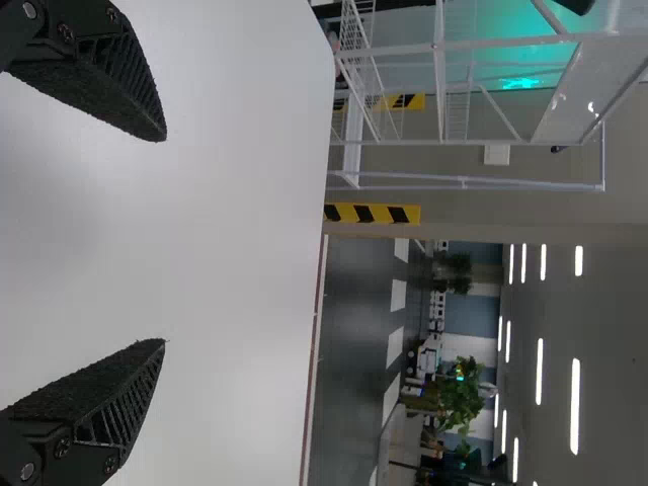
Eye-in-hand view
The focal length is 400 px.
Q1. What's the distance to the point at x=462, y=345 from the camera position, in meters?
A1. 13.22 meters

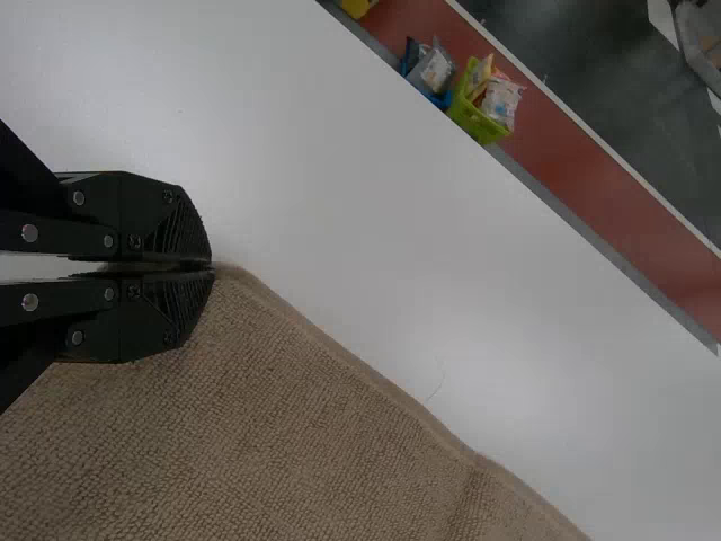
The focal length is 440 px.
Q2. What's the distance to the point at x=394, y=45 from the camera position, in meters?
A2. 1.98 meters

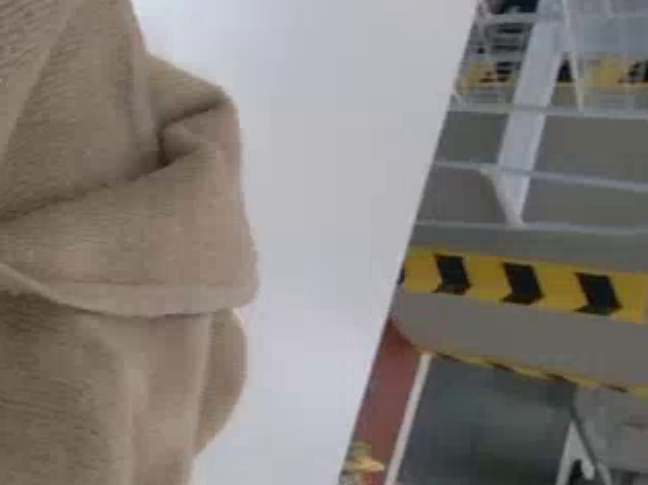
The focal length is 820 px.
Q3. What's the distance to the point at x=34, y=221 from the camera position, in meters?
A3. 0.22 meters

